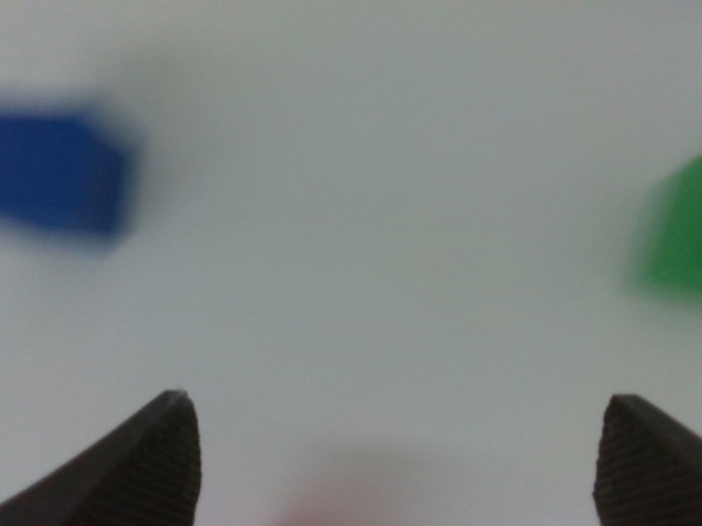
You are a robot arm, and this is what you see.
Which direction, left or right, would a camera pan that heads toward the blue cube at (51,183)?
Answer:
left
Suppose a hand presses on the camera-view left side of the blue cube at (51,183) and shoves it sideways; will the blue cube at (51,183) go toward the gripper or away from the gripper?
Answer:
toward the gripper
